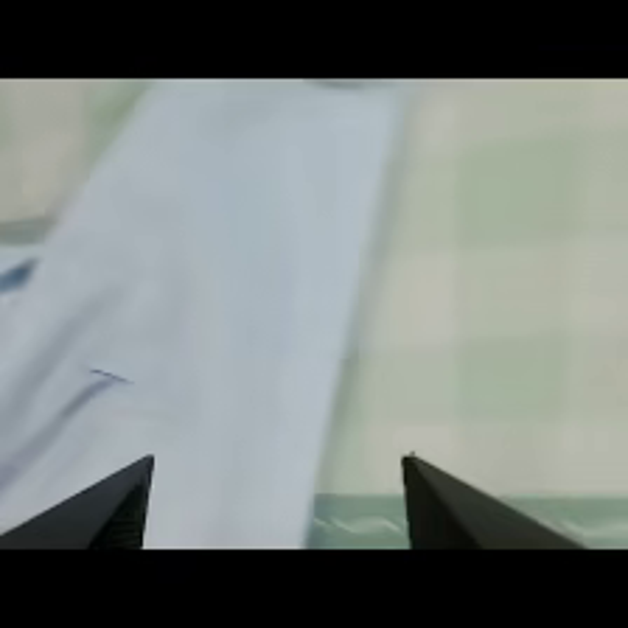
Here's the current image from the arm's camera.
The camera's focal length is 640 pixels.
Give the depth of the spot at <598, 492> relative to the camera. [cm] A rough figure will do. approximately 29 centimeters
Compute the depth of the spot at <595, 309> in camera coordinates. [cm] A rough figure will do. approximately 26 centimeters
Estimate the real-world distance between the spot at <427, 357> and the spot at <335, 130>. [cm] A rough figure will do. approximately 11 centimeters
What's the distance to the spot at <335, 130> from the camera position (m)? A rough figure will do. approximately 0.26 meters
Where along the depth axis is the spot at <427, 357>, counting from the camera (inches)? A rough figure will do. approximately 11 inches
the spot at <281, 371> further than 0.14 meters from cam yes
